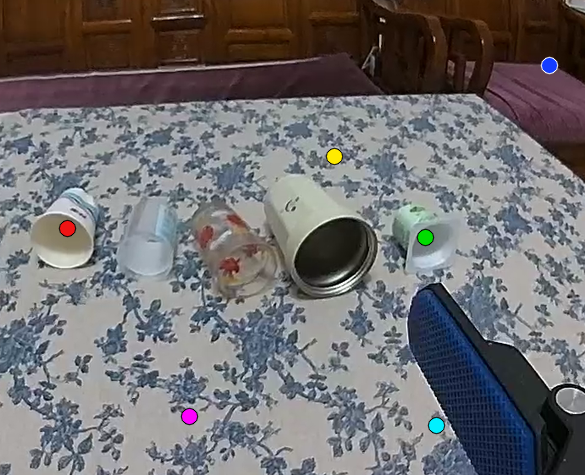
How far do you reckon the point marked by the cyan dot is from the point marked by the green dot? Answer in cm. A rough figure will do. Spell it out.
Twenty-three centimetres

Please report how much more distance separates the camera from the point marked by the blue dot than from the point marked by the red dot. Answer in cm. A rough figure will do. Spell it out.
One hundred twelve centimetres

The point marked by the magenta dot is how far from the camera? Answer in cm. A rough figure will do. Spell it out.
Forty centimetres

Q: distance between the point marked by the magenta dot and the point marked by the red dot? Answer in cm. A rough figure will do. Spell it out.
Twenty-five centimetres

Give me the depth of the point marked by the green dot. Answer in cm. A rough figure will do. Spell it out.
Fifty-seven centimetres

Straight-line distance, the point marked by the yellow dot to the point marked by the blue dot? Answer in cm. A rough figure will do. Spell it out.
One hundred twenty-nine centimetres

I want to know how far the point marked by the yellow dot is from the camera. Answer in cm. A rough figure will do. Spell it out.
Seventy-nine centimetres

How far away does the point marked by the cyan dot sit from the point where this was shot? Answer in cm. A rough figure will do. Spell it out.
Forty-one centimetres

